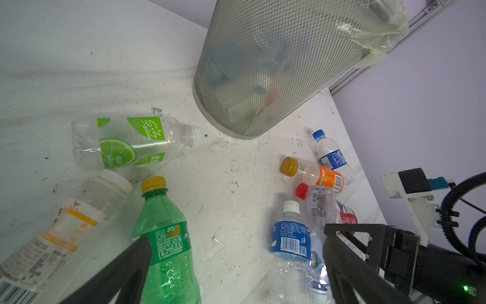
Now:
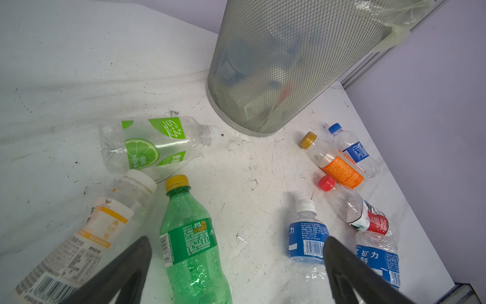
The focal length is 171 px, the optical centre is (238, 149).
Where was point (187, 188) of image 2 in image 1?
[165, 190]
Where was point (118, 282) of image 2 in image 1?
on the gripper
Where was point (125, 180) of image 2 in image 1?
[97, 180]
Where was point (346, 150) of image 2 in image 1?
[326, 157]
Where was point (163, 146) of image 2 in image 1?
[141, 147]
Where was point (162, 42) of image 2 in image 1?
[149, 34]
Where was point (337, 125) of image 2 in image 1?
[321, 131]
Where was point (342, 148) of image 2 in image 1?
[323, 154]
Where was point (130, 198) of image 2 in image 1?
[101, 200]
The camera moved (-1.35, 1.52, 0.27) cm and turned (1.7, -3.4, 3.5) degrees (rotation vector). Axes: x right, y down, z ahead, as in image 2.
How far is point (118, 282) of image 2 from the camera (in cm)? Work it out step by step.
Same point in image 1: it moves with the camera, so can't triangulate
Depth ≈ 7.0 cm
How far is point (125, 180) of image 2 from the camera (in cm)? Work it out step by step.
Same point in image 1: (97, 180)
Lens distortion: small
Without the rotation = (97, 180) rotated by (-1.7, 3.4, -3.5) degrees = (115, 192)
Parallax in y = 192 − 180 = 12 px
Pixels from centre = 192 − 149 = 43 px
Depth = (focal length × move down − pixels from centre × move ahead) ÷ parallax = (171 × 1.52 − 43 × 0.27) ÷ 12 = (259.92 − 11.61) ÷ 12 = 248.31 ÷ 12 = 20.7 cm
